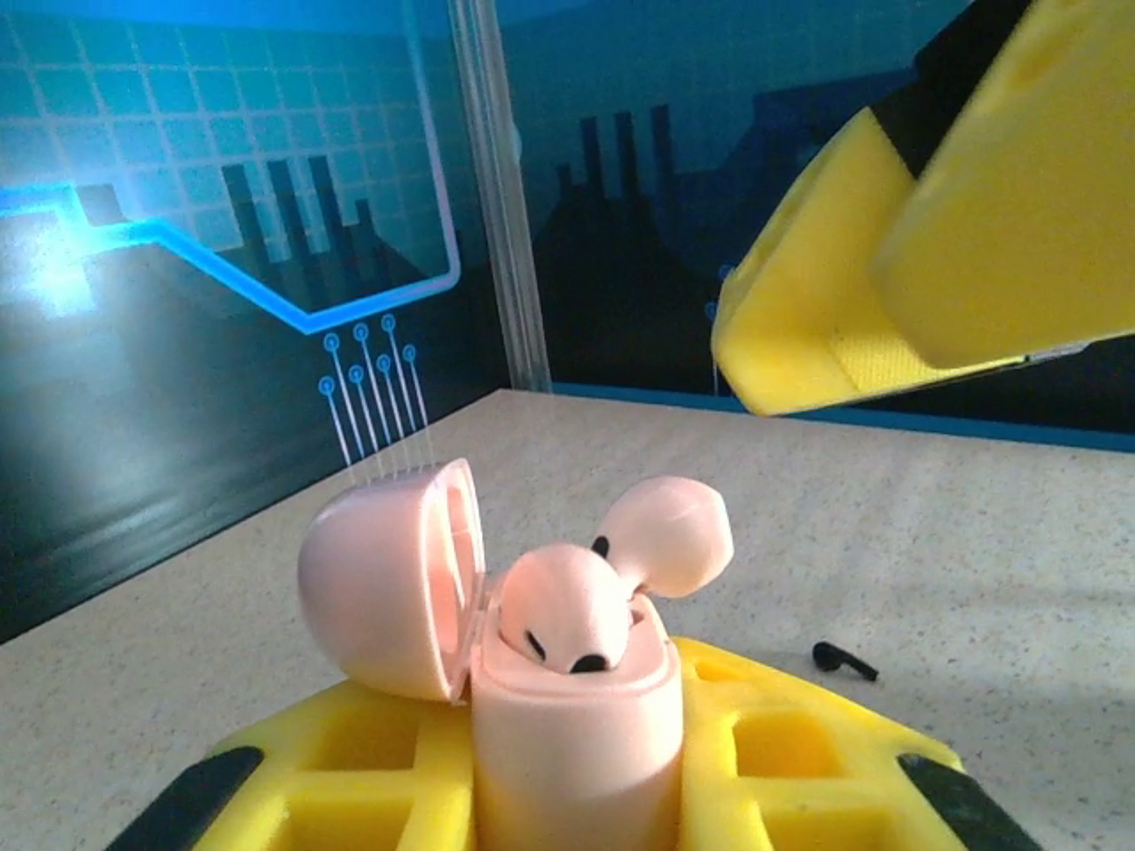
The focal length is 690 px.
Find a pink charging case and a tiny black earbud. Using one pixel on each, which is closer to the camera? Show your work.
Pink charging case: at (575, 745), depth ≈ 5.6 cm
Tiny black earbud: at (846, 660), depth ≈ 34.4 cm
Compare the depths: 5.6 < 34.4
Answer: pink charging case
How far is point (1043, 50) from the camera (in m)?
0.07
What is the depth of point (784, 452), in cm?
59.6
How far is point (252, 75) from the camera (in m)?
0.59
